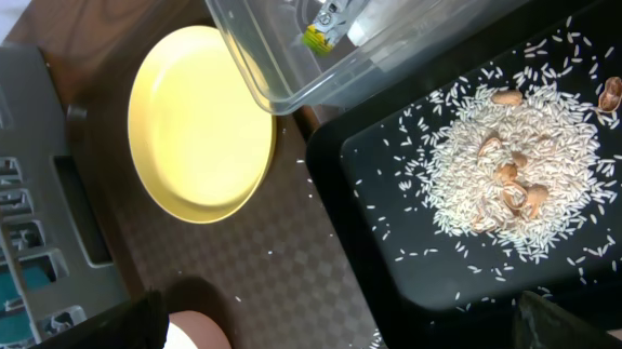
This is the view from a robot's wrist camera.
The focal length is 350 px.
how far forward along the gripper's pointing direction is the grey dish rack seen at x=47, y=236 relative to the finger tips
Looks like 10.1 in.
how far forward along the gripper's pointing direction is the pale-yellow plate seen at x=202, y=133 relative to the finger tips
Looks like 10.7 in.
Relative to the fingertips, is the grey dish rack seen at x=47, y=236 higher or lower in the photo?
In the photo, the grey dish rack seen at x=47, y=236 appears higher than the fingertips.
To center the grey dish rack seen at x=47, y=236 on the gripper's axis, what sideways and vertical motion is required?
Move the gripper 12.7 in left and 5.2 in down.
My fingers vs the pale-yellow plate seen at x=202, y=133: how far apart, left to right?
Looks like 5.3 in left.
